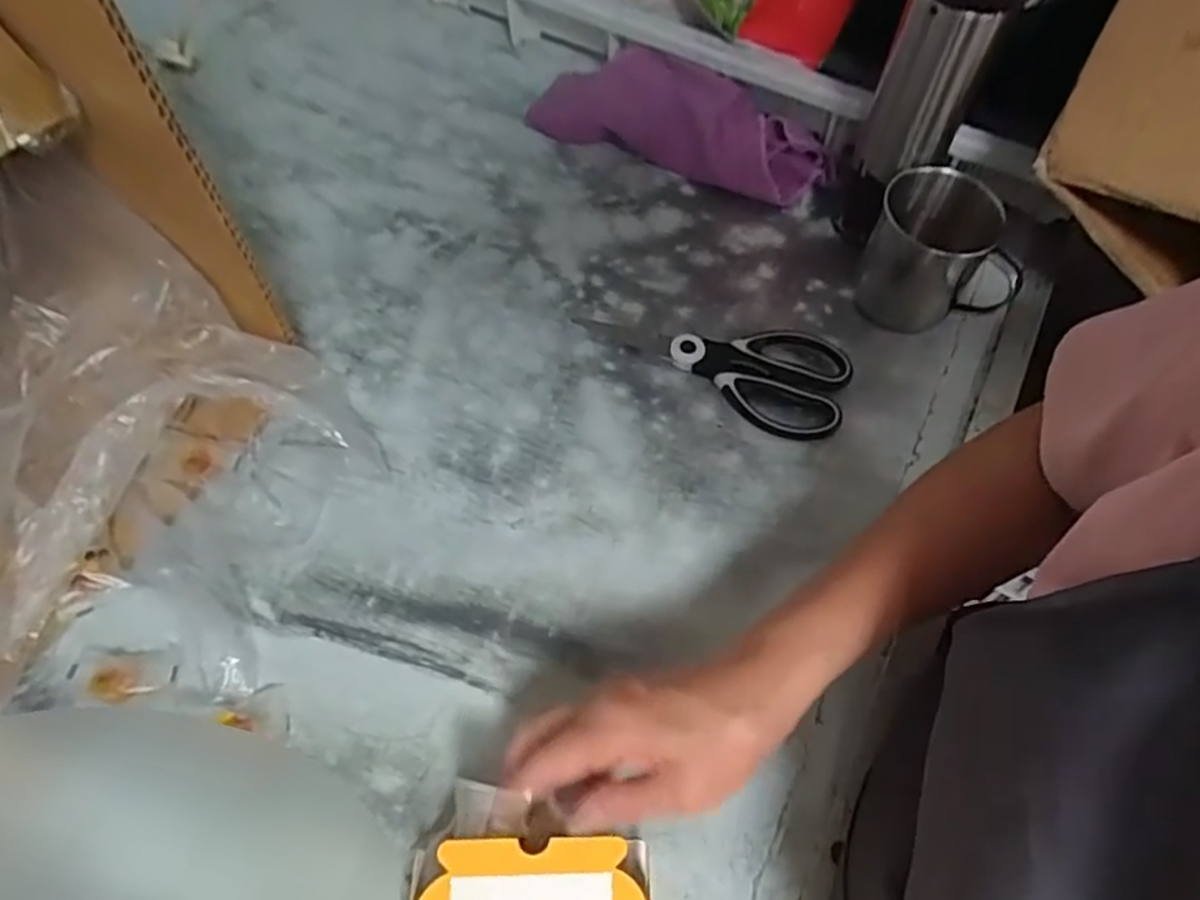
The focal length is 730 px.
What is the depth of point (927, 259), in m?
0.480
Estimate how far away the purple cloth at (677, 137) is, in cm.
61.5
